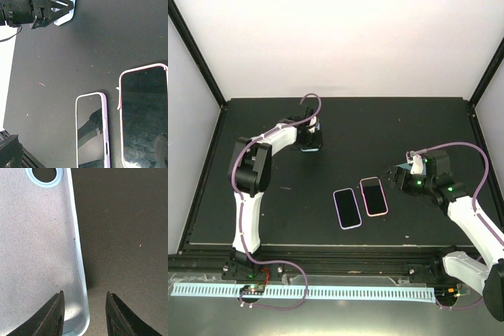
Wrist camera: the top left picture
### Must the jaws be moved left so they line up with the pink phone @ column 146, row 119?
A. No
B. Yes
A.

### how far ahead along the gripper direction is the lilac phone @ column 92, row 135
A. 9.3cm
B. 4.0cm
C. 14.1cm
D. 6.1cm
C.

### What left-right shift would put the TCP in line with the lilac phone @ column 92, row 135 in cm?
1.0cm to the right

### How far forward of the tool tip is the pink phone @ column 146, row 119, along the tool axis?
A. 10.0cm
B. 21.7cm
A.

